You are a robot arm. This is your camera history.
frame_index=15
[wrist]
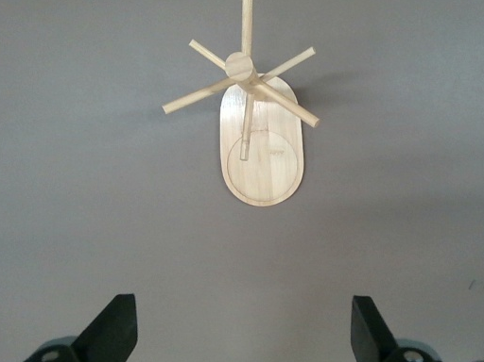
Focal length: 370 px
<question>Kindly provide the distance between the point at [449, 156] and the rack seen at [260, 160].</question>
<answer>31.7 centimetres</answer>
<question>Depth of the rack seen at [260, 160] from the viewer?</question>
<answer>61.2 centimetres</answer>
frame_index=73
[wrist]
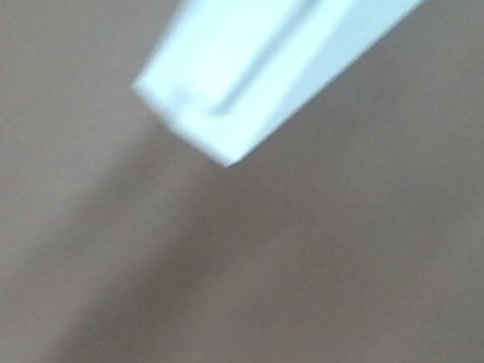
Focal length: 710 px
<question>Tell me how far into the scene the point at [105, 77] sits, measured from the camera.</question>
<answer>69.3 centimetres</answer>
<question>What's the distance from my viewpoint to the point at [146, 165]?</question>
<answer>68.2 centimetres</answer>
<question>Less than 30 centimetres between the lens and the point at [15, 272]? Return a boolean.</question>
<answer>false</answer>
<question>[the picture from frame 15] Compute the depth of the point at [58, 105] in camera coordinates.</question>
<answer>64.1 centimetres</answer>
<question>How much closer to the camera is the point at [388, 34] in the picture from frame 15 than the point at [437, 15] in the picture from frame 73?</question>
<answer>23.9 centimetres</answer>
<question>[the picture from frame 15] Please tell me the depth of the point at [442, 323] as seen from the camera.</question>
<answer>63.2 centimetres</answer>
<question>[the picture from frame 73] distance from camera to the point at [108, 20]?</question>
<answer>70.8 centimetres</answer>
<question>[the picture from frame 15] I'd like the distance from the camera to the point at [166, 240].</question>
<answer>65.9 centimetres</answer>
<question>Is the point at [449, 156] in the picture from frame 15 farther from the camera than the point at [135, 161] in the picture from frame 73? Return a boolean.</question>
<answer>false</answer>
